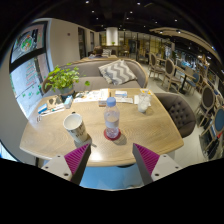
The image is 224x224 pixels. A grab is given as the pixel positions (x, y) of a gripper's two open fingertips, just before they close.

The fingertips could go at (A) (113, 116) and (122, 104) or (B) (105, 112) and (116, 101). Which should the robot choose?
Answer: B

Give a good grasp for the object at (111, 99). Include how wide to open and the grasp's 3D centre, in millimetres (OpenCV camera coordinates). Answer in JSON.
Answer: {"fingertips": [[102, 108], [117, 102]], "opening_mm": 65, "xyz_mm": [-10, -22, 314]}

